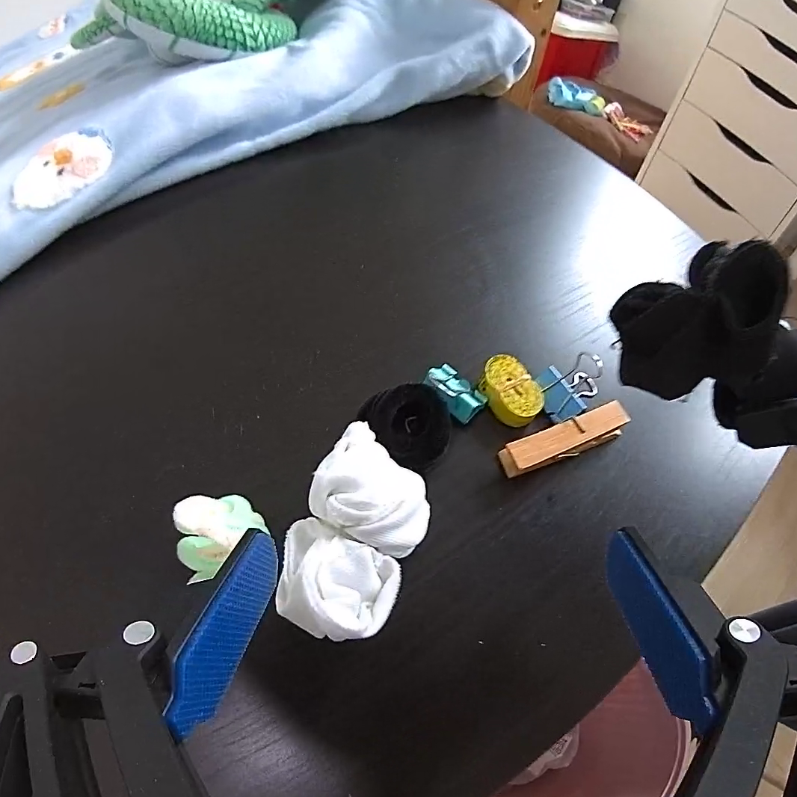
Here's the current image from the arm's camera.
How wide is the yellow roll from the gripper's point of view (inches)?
About 0.9 inches
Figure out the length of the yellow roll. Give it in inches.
About 1.3 inches
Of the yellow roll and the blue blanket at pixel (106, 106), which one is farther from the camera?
The blue blanket
